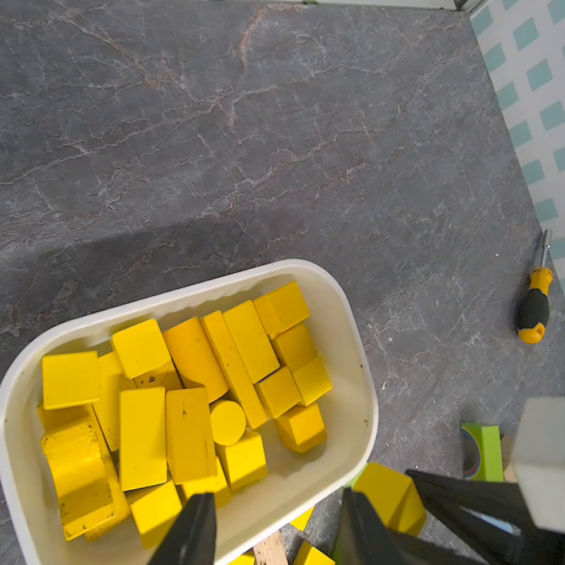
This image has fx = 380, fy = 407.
required jaw opening for the yellow rectangular block near 141,402 (millimeters) = 29
the screwdriver vs the plain tan wooden plank near 271,562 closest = plain tan wooden plank
true distance the screwdriver near 531,321 to the yellow rectangular block near 141,402 (millimeters) = 480
